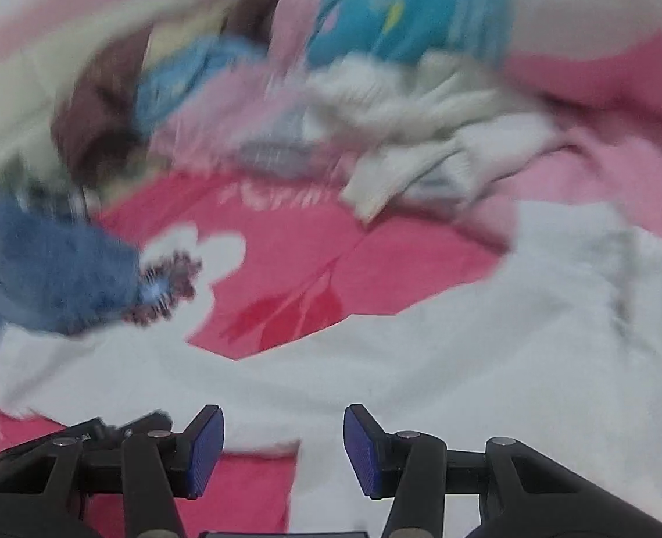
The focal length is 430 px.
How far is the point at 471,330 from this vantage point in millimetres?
352

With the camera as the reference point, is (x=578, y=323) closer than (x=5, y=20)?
Yes

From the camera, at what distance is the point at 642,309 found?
0.957 feet

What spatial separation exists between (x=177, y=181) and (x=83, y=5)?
27.04 inches

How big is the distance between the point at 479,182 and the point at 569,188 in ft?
0.345

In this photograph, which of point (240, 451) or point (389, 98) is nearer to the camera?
point (240, 451)

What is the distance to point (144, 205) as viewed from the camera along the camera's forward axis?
0.729 meters

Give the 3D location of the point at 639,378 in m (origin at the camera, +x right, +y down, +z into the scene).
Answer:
(0.253, 0.080, 0.278)

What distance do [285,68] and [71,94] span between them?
549 millimetres

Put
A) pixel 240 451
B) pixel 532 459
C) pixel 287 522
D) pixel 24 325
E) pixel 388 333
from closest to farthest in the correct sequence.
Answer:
pixel 532 459
pixel 287 522
pixel 240 451
pixel 388 333
pixel 24 325

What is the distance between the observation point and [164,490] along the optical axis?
0.069m

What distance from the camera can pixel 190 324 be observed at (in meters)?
0.454

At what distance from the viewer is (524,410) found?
29.5cm

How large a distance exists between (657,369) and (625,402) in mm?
40

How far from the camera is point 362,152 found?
21.60 inches

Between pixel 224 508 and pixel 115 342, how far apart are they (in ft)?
0.846

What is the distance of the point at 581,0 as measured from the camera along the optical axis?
339 mm

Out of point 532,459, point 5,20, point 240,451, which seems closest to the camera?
point 532,459

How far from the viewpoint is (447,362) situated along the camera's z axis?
33.3 centimetres

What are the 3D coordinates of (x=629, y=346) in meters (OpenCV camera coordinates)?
(0.246, 0.055, 0.290)

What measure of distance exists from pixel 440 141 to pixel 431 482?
474mm

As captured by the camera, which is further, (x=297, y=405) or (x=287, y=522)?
(x=297, y=405)

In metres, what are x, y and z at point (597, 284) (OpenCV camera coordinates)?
(0.237, 0.008, 0.333)
